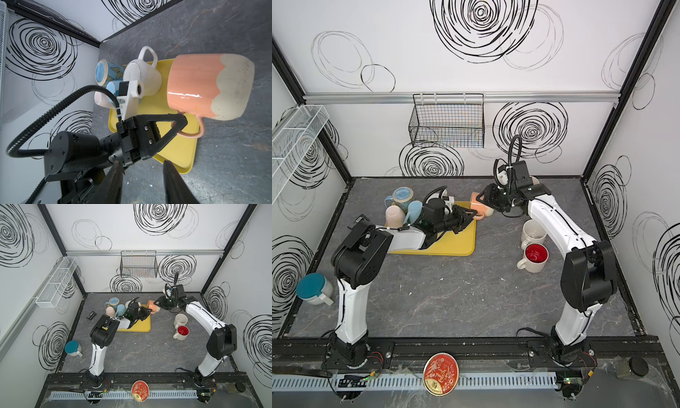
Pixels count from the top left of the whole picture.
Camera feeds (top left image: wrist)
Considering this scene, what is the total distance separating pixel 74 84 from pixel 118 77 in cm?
41.1

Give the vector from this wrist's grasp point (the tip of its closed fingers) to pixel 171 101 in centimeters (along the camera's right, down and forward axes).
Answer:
(4.9, -5.0, 7.6)

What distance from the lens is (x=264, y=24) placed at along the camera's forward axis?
0.19m

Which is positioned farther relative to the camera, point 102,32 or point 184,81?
point 102,32

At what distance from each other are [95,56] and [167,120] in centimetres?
70.2

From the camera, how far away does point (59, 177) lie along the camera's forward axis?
189 mm

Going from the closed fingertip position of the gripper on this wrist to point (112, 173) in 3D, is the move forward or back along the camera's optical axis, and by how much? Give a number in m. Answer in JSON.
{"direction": "back", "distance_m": 0.017}

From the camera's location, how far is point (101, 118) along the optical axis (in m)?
0.61

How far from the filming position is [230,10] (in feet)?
0.74

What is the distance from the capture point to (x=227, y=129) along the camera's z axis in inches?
8.64

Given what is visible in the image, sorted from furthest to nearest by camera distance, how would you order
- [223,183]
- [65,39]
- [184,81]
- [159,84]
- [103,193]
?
[65,39] > [159,84] > [223,183] > [184,81] > [103,193]

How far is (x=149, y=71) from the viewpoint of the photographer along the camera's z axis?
0.952ft

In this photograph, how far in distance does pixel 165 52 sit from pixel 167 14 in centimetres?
10.9

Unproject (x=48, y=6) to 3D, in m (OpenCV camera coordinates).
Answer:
(-0.390, -0.401, 0.534)

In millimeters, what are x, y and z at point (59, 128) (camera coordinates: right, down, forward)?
(-420, 137, 654)

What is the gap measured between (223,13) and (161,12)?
0.19 metres

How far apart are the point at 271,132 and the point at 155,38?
0.35 metres

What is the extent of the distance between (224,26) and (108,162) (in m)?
0.35

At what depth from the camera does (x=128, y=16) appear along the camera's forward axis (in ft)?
1.57

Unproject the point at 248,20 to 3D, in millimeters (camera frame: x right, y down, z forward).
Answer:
(215, -146, 204)

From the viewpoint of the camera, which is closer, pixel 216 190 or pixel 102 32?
pixel 216 190

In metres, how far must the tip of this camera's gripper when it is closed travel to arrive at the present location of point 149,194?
0.34

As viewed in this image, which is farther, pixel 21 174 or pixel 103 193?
pixel 21 174

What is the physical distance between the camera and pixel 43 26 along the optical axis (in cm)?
57.2

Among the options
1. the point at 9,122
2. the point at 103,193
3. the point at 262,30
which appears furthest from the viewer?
the point at 9,122

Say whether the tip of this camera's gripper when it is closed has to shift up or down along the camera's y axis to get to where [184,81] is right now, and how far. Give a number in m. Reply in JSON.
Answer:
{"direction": "up", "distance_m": 0.076}

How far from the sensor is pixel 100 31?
62.8 cm
